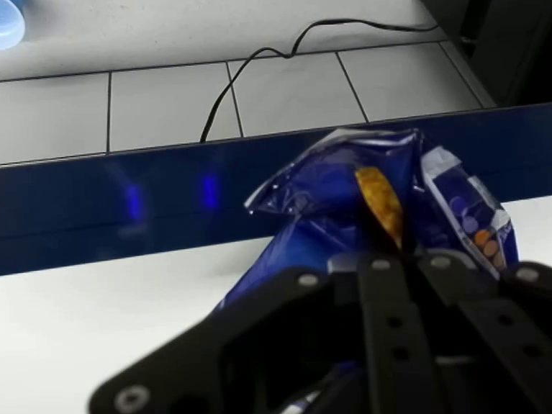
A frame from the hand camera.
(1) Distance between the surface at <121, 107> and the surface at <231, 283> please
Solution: approx. 63.2 centimetres
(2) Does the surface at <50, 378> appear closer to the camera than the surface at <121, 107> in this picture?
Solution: yes
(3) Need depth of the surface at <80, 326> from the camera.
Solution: approx. 27.7 centimetres
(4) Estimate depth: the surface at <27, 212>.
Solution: approx. 26.2 centimetres
